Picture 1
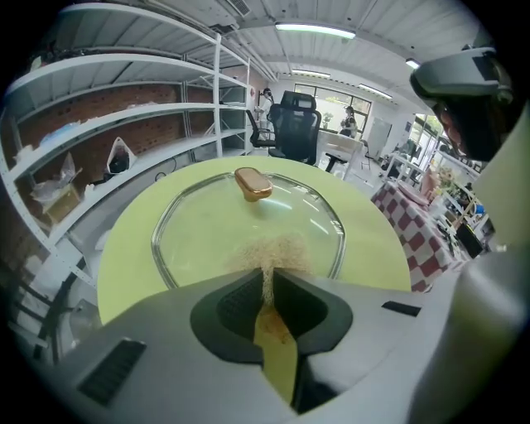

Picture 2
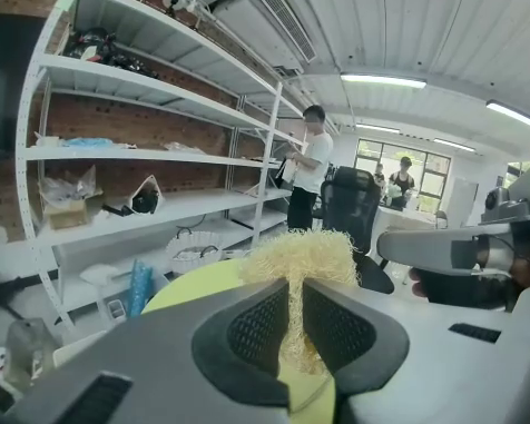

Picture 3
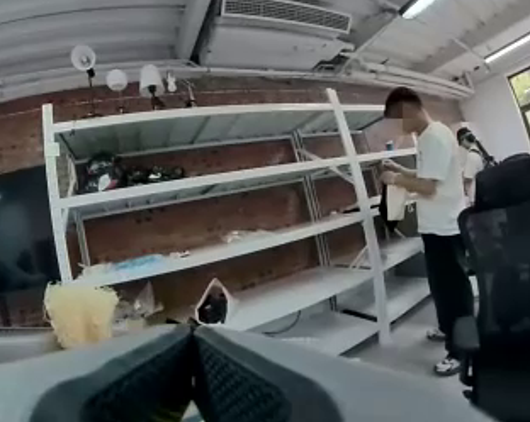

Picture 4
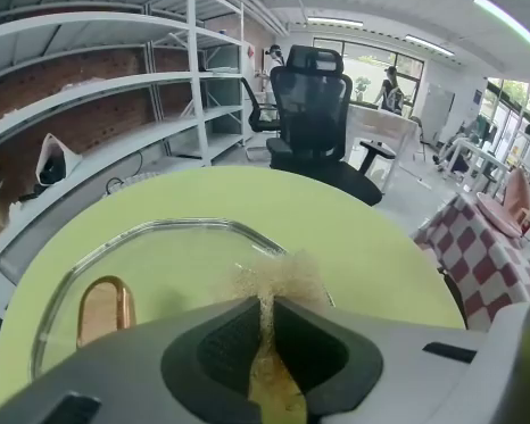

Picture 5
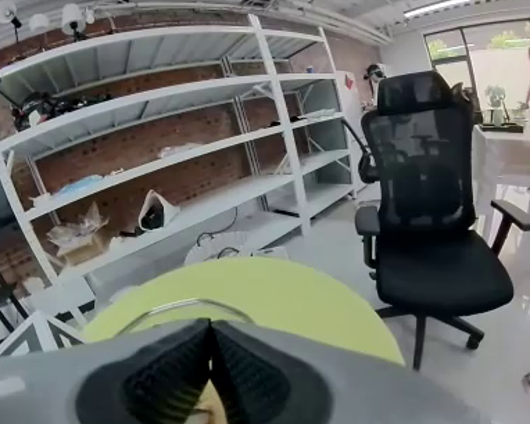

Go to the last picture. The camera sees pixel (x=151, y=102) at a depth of 115 centimetres.
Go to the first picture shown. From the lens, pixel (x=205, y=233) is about 17 centimetres away.
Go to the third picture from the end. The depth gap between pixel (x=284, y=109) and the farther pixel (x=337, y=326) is 34 centimetres.
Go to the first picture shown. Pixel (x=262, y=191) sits 14 centimetres from the camera.
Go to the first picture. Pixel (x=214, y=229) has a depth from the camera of 18 centimetres.
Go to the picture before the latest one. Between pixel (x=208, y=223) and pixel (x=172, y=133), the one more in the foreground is pixel (x=208, y=223).
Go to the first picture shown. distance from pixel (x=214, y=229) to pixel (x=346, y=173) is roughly 208 centimetres
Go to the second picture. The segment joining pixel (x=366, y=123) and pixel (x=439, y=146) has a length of 281 centimetres.
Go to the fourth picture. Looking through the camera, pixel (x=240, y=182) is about 30 centimetres away.
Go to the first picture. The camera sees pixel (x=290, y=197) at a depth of 26 centimetres.
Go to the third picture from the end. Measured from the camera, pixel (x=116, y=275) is 110 centimetres away.
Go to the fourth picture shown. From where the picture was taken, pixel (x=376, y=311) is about 14 centimetres away.
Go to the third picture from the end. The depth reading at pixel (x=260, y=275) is 222 centimetres.
